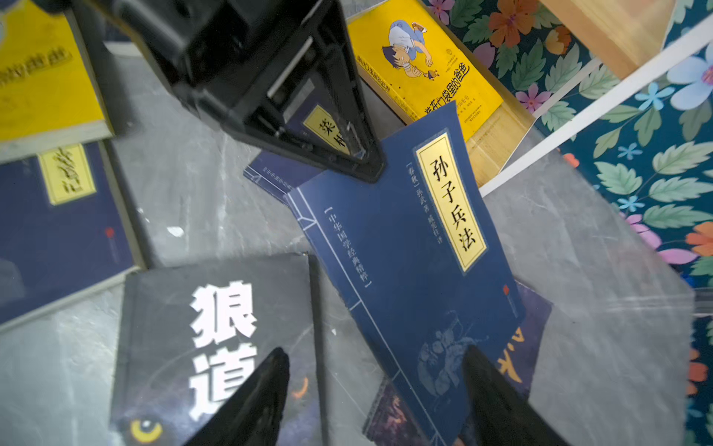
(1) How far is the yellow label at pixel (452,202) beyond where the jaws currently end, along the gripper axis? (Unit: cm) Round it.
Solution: Still 10 centimetres.
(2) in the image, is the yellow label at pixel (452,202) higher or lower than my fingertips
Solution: The yellow label at pixel (452,202) is higher in the image.
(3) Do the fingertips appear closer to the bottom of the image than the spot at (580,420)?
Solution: No.
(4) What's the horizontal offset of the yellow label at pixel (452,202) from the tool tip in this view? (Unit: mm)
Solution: 60 millimetres right, approximately.
